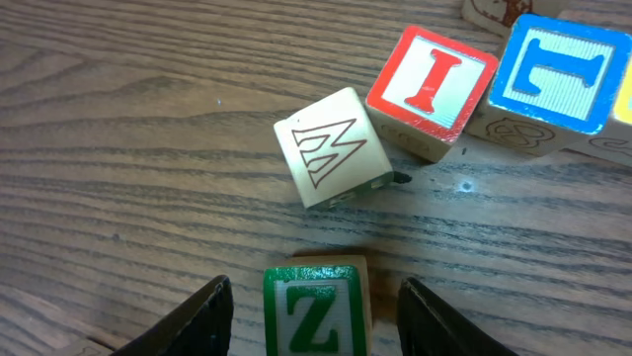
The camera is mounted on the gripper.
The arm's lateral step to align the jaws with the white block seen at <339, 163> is 0.8 centimetres to the right.
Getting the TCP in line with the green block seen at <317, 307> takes 0.1 centimetres to the right and 0.2 centimetres down.
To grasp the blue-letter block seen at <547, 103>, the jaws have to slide right.
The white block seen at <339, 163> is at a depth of 9.8 centimetres.
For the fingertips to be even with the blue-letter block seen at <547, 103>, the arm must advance 1.8 centimetres.
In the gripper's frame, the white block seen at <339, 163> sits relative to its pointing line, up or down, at 3.4 centimetres up.
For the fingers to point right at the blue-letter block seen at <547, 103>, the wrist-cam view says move up.
